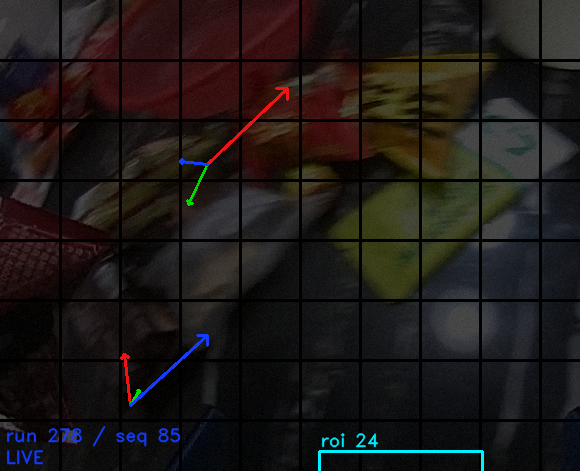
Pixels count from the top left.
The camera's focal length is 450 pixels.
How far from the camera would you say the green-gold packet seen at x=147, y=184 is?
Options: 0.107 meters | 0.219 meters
0.219 meters
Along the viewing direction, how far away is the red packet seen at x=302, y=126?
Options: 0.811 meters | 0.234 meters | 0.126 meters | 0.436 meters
0.234 meters
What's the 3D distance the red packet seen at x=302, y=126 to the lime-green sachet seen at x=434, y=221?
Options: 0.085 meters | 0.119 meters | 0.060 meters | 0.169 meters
0.085 meters
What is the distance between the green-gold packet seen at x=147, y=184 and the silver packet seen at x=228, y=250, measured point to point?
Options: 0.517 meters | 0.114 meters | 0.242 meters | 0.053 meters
0.053 meters
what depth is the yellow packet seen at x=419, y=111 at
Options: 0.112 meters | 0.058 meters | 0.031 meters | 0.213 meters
0.213 meters
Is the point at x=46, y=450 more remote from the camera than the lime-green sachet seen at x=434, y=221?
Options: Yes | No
Yes
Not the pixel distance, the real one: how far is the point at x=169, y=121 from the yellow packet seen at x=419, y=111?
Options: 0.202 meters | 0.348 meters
0.202 meters
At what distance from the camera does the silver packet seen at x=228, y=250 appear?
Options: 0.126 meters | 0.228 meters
0.228 meters
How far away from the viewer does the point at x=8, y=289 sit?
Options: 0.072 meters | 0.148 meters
0.148 meters
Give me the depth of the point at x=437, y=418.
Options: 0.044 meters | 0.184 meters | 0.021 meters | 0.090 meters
0.184 meters
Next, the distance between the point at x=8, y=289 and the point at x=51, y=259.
0.022 meters
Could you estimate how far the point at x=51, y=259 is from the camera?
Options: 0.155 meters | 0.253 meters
0.155 meters
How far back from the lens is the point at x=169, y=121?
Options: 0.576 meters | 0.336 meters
0.336 meters
